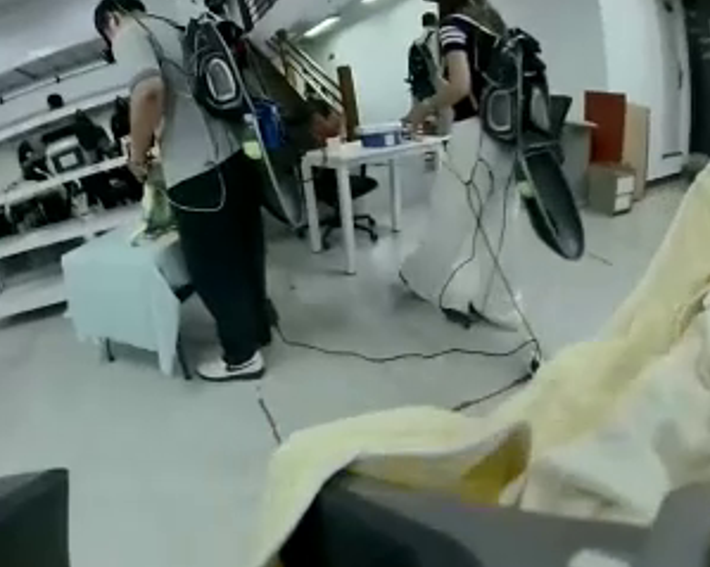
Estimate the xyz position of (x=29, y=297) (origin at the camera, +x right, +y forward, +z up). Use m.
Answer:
(-2.460, 1.989, -0.100)

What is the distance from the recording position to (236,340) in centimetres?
145.0

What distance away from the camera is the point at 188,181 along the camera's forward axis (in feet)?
3.794

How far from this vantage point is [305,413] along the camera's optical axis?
137.9 centimetres

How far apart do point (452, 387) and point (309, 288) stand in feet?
3.691

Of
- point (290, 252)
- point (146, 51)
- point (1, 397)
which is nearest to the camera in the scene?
point (146, 51)

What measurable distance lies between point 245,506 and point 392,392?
2.405 feet

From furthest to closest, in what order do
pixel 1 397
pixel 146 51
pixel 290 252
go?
1. pixel 290 252
2. pixel 1 397
3. pixel 146 51

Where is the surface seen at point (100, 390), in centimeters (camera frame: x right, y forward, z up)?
(-119.7, 140.3, -54.9)

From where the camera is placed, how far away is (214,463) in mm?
1130

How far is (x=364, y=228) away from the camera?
3.077 metres

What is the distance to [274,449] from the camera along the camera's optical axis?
47.86 inches

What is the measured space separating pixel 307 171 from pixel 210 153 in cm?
148.7

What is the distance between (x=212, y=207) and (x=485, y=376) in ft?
4.235

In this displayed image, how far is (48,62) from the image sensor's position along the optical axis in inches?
63.02

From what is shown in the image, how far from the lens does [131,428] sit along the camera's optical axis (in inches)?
47.97

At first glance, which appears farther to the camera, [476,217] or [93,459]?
[476,217]

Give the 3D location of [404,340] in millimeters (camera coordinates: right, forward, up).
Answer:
(243, 1818, -268)

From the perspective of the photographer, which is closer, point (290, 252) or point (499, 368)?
point (499, 368)

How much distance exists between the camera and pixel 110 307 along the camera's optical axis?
133.7 centimetres

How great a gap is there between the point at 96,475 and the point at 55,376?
873 millimetres

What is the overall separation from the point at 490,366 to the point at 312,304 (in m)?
1.003
